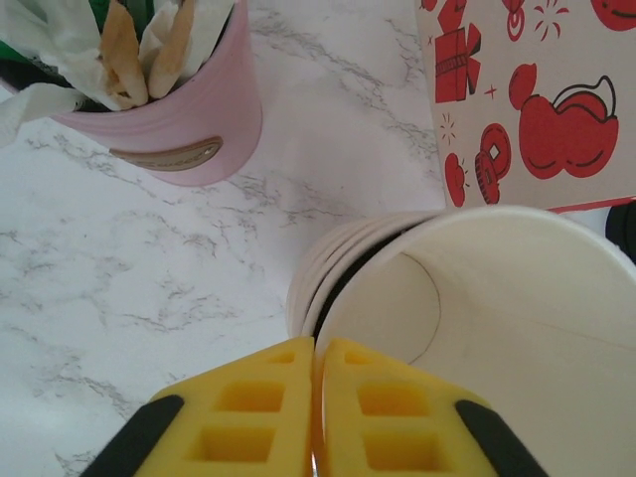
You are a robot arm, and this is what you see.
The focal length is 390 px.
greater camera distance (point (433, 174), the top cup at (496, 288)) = Point (433, 174).
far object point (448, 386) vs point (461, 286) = Point (461, 286).
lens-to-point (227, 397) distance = 6.9 cm.
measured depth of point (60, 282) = 28.2 cm.
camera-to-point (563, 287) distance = 10.8 cm.
